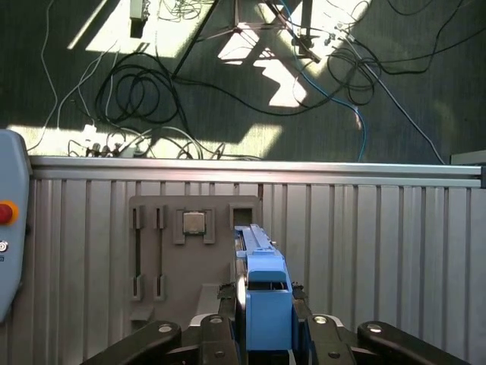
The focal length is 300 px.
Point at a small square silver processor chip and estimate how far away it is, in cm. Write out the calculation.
Pixel: (194, 220)
Edges: (194, 211), (194, 234)
Size in the image = 234 − 211 = 23 px
Real size ≈ 3.6 cm
Depth = focal length × real size / size in the image = 300 × 3.6 / 23 = 47.0 cm
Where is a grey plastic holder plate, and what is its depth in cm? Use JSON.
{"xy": [172, 262], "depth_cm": 47.5}
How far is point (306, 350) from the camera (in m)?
0.112
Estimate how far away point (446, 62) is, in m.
1.346
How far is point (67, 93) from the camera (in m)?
1.292
